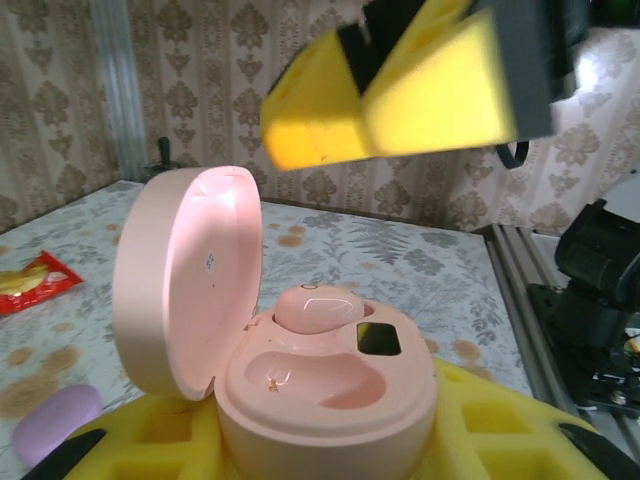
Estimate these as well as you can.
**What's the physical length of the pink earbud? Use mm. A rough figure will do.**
20

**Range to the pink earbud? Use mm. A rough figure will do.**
86

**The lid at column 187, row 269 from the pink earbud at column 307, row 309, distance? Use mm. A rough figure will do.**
30

